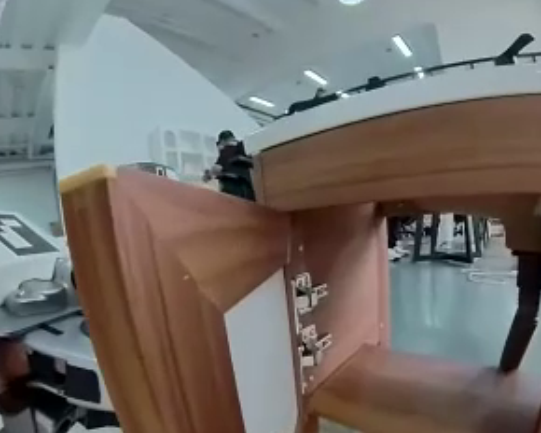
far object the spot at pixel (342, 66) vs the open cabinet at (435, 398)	The spot at pixel (342, 66).
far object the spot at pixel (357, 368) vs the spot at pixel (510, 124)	The spot at pixel (357, 368).
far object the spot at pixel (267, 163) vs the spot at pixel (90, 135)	The spot at pixel (90, 135).
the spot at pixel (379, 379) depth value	0.370 meters.
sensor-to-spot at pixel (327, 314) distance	0.405 meters.
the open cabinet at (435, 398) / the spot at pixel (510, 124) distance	0.342 meters.
